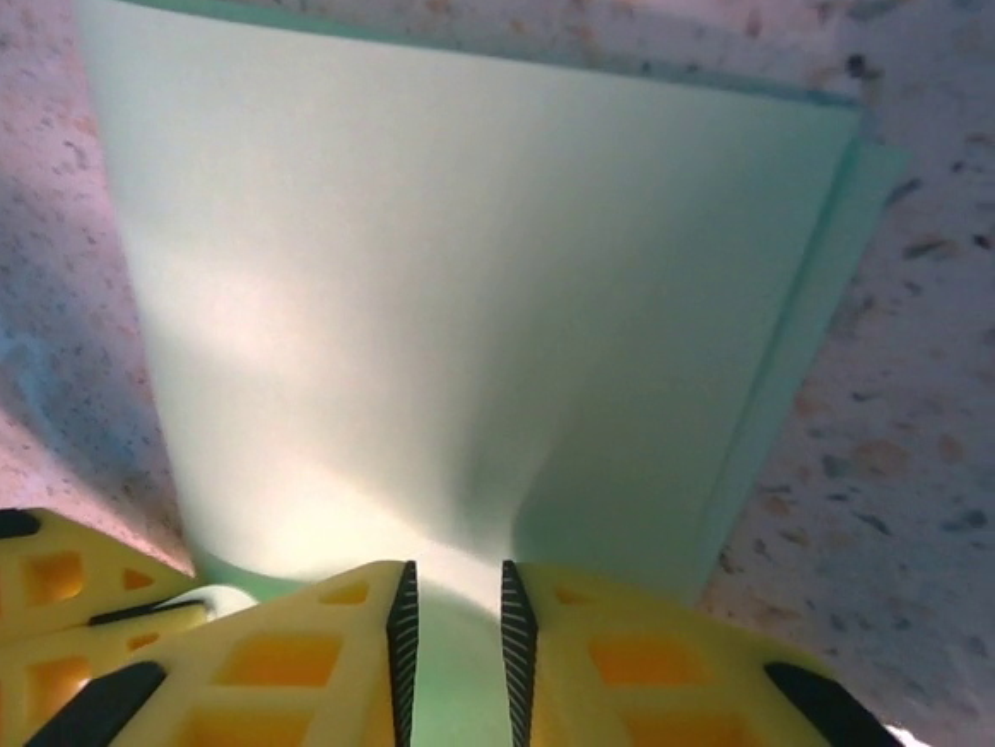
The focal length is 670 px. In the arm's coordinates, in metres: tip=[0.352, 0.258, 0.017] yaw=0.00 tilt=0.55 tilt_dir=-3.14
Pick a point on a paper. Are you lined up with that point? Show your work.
Paper: at (465, 301)
Spot straight below the gripper: (473, 574)
Offset right in the picture ~ 0.000 m
Offset up in the picture ~ 0.044 m
Picture right, in the arm's axes = (cos(yaw), sin(yaw)) = (cos(0.00), sin(0.00)) = (1.000, 0.000)
Picture up, in the arm's axes = (-sin(yaw), cos(yaw)) = (0.000, 1.000)
Move = offset right * picture right + offset up * picture up = 0.000 * (1.000, 0.000) + 0.044 * (0.000, 1.000) = (0.000, 0.044) m
Target = tip + move = (0.352, 0.258) + (0.000, 0.044) = (0.352, 0.302) m
Distance to move = sqrt(0.000**2 + 0.044**2) = 0.044 m
Lined up (within 0.02 m)? 0.044 >= 0.02, so no
